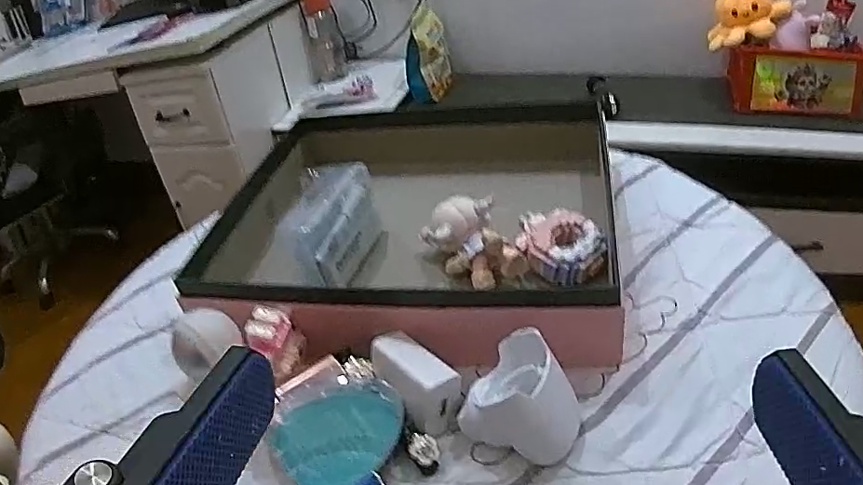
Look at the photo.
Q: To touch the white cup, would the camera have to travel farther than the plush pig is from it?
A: no
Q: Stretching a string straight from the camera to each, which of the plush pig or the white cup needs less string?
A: the white cup
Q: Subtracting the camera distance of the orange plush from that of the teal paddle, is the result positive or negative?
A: negative
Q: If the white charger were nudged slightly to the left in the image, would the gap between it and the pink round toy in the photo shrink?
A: no
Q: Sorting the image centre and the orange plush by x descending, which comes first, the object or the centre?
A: the object
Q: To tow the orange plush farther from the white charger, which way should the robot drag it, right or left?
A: right
